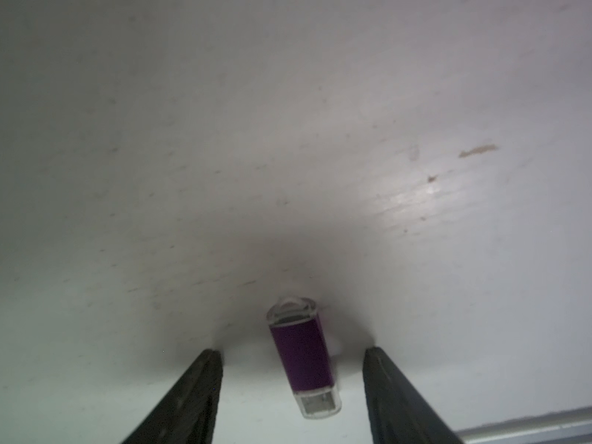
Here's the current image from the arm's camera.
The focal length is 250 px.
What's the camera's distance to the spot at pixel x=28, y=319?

3.6 in

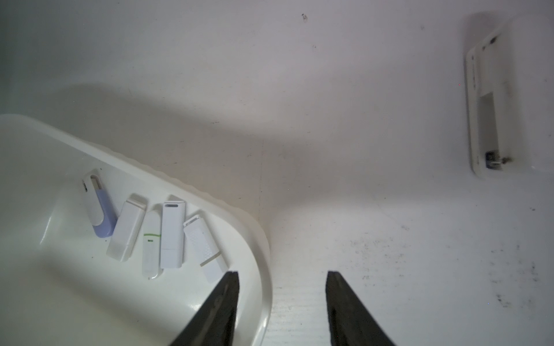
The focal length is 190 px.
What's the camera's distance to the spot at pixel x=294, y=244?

6.7 in

